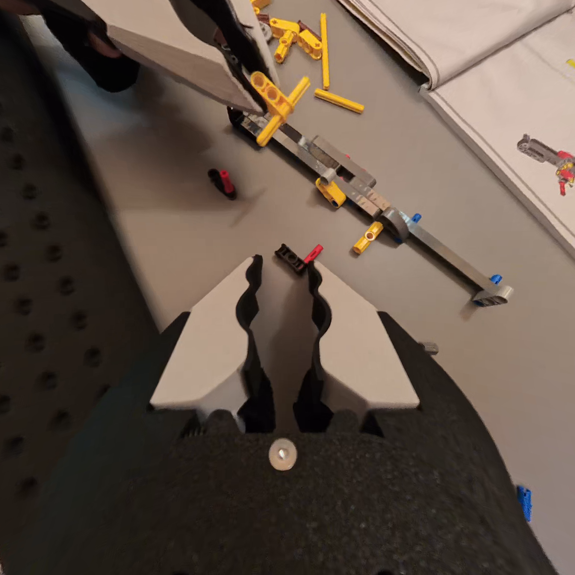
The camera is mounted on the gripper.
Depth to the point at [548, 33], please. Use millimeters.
195
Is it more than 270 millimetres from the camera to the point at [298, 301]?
no
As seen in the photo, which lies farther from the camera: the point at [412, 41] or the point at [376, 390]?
point at [412, 41]
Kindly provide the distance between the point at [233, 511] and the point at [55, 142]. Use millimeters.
221
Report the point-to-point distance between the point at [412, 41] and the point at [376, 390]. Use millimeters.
250
